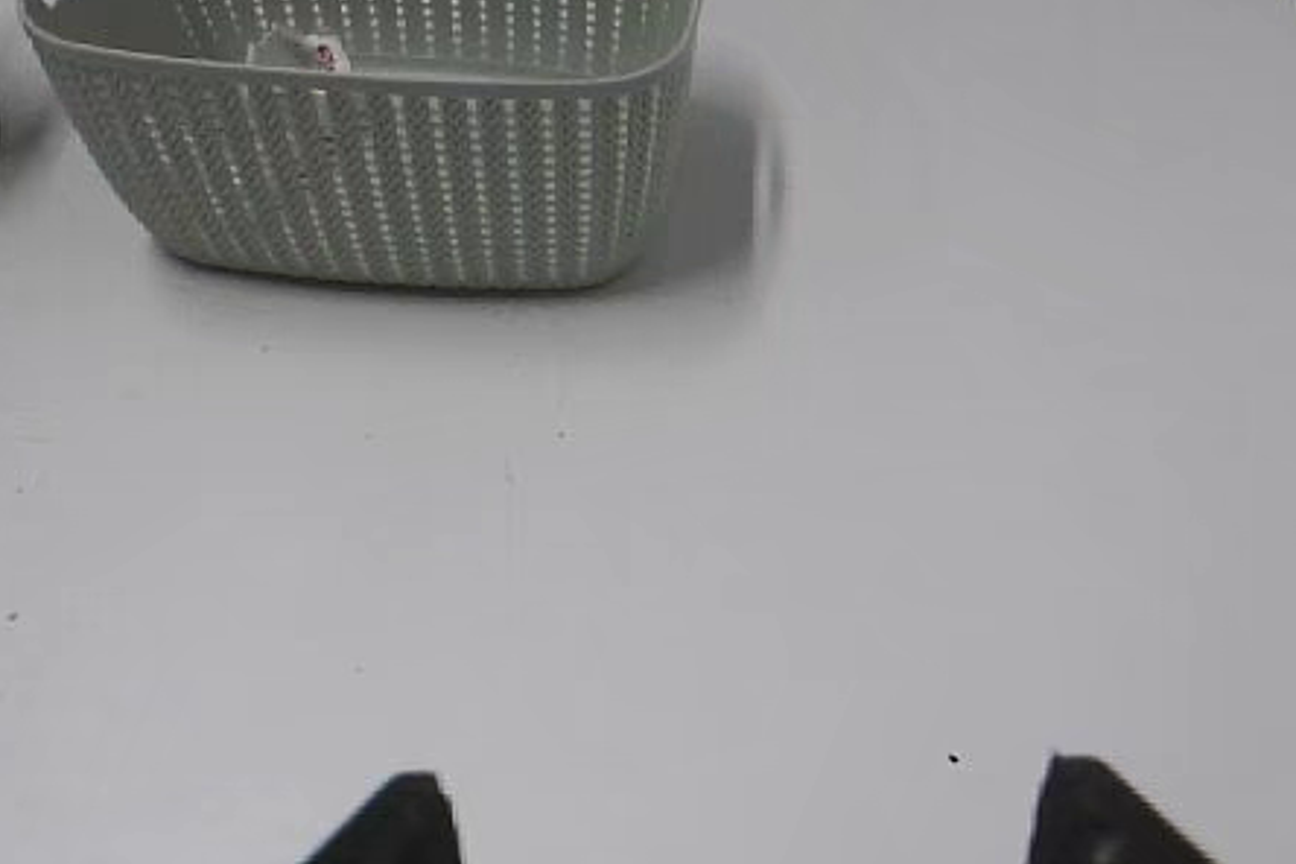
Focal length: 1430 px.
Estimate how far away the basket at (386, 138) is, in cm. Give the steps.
Physical size ≈ 18.8 cm
Edges: (65, 112), (684, 112)
Size in pixels = 684 − 65 = 619 px
Depth = focal length × physical size / size in pixels = 1430 × 18.8 / 619 = 43.4 cm
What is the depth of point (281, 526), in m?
0.42
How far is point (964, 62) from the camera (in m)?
0.59
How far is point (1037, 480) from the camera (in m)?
0.45
